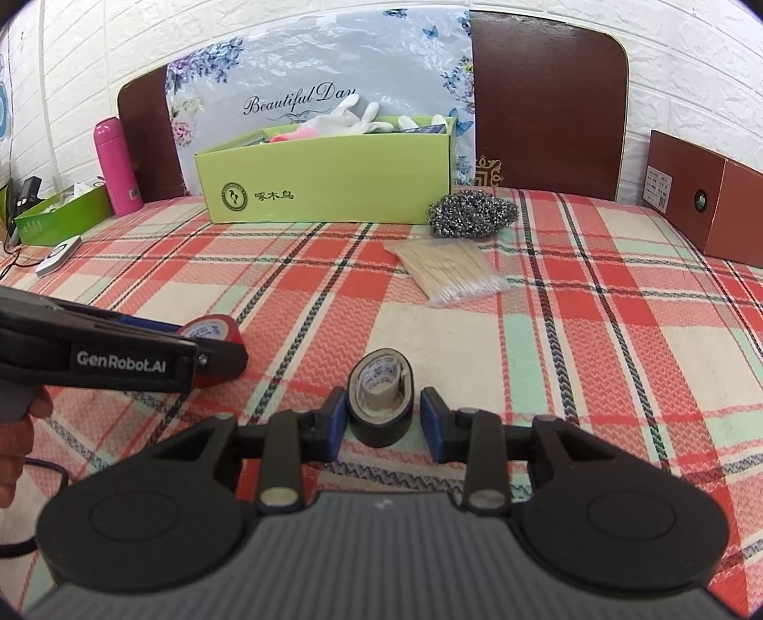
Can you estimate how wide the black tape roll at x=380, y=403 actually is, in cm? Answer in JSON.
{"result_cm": 2.6}
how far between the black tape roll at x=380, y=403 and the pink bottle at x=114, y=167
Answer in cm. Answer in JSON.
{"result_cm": 66.7}
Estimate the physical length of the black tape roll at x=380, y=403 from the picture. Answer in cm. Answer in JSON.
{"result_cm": 4.1}
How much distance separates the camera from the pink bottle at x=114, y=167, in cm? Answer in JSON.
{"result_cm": 47.5}
